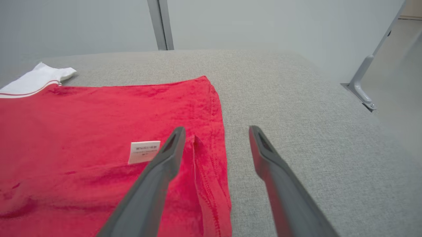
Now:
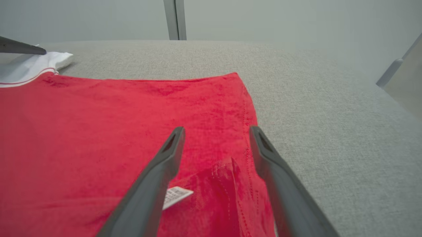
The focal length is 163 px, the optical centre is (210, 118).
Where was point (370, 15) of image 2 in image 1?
[338, 18]
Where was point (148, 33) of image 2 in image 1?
[138, 44]
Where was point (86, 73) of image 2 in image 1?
[84, 82]
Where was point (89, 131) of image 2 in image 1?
[91, 126]
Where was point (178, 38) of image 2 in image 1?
[166, 48]
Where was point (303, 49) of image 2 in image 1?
[270, 53]
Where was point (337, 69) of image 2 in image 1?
[297, 68]
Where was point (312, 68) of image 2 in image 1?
[275, 68]
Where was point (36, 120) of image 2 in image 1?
[47, 120]
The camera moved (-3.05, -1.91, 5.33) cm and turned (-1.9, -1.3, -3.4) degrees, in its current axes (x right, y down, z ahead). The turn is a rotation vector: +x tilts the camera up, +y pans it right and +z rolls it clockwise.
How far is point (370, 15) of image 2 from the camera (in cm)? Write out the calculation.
In image 1: (338, 18)
Lens distortion: too large to triangulate
Depth by eye ≈ 57.9 cm
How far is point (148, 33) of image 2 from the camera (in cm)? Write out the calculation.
In image 1: (138, 44)
Lens distortion: small
Without the rotation = (138, 44) rotated by (1.9, 1.3, 3.4) degrees = (146, 34)
Disparity in x = 146 - 148 = -2 px, too small to triangulate
Depth by eye ≈ 67.6 cm
